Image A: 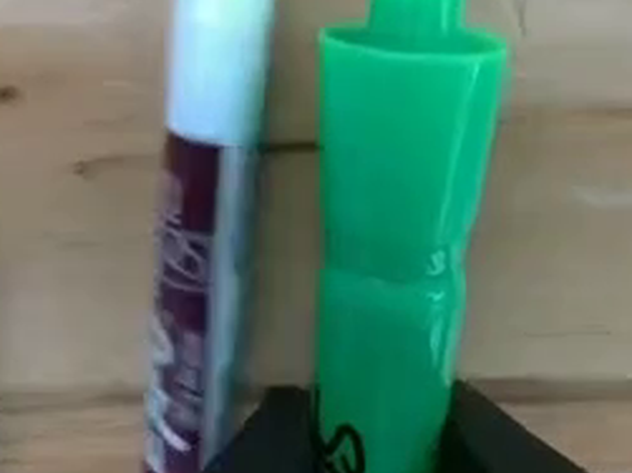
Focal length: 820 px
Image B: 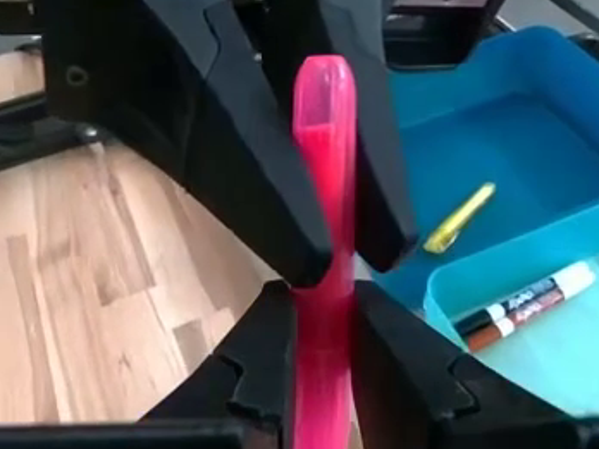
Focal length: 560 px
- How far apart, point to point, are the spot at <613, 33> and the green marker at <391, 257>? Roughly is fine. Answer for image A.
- 3 cm
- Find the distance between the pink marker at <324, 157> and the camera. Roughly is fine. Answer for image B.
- 9 cm
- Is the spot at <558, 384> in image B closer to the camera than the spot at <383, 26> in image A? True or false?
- False
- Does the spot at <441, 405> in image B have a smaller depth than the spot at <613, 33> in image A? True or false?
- True
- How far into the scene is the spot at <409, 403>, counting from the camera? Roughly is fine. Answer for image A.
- 8 cm
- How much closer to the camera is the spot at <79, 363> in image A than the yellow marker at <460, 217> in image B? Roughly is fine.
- 35 cm
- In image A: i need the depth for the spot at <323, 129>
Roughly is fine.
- 8 cm
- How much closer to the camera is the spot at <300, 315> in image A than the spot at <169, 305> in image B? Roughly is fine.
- 32 cm
